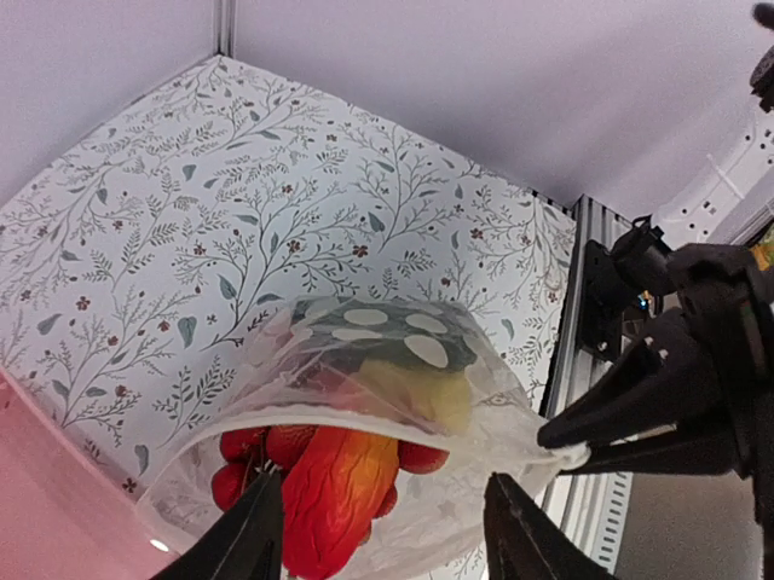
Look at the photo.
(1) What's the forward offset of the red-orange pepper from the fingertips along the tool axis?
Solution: about 5.7 centimetres
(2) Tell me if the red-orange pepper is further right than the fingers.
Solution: no
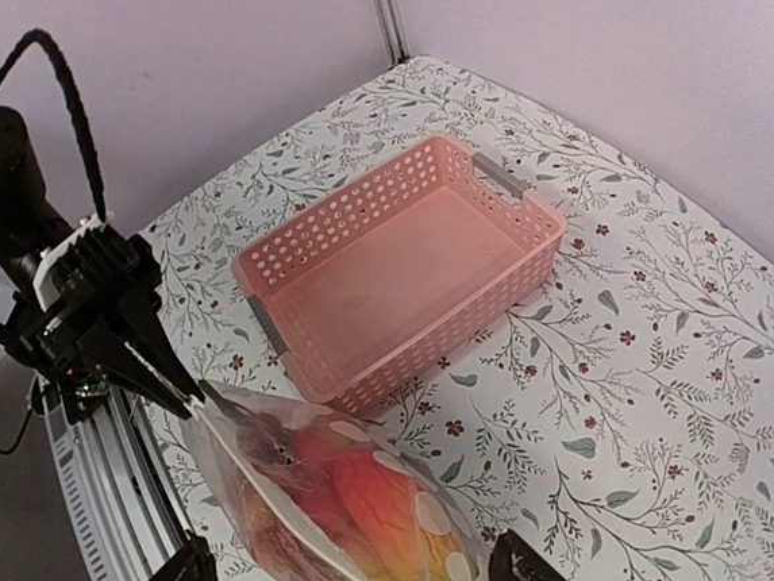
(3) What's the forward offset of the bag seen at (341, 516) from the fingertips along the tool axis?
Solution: about 10.4 centimetres
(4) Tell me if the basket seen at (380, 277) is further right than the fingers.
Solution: yes
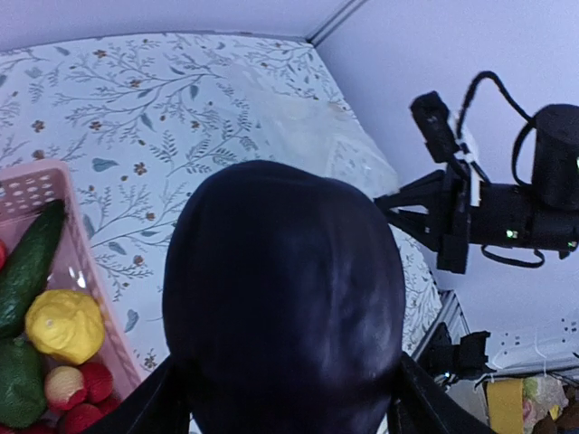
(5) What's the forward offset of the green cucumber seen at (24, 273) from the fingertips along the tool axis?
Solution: about 9.2 centimetres
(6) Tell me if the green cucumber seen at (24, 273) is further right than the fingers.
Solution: no
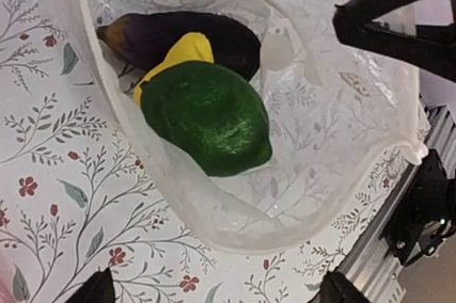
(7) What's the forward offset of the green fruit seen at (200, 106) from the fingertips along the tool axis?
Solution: about 11.6 centimetres
